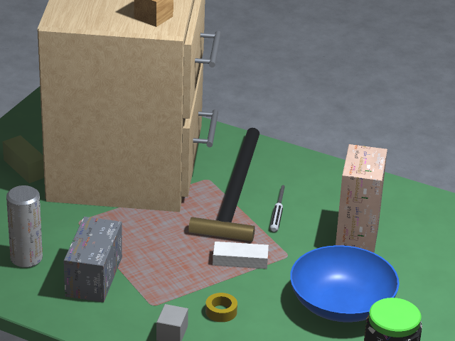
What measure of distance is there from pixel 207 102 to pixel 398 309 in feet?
7.261

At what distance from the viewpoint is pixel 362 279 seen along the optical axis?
2372 mm

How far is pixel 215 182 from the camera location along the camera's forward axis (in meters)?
2.608

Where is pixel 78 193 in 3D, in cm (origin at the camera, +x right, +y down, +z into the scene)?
(-26.0, 4.0, 252.5)

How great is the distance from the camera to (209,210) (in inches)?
99.79

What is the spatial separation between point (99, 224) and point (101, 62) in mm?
265

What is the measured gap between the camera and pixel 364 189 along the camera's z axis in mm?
2351

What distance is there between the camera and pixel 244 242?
2462 millimetres

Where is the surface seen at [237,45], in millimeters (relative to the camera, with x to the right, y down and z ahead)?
(32, -393, 4556)

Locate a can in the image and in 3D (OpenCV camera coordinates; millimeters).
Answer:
(24, 226), at (-327, 90, 2334)

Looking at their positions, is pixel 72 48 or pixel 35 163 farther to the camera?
pixel 35 163

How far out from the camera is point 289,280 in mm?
2381

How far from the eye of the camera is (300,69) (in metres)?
4.445

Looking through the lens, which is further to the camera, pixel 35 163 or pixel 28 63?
pixel 28 63

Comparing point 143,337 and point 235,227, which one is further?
point 235,227

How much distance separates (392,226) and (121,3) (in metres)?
0.605

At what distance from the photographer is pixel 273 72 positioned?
4425mm

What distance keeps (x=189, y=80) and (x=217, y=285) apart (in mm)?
342
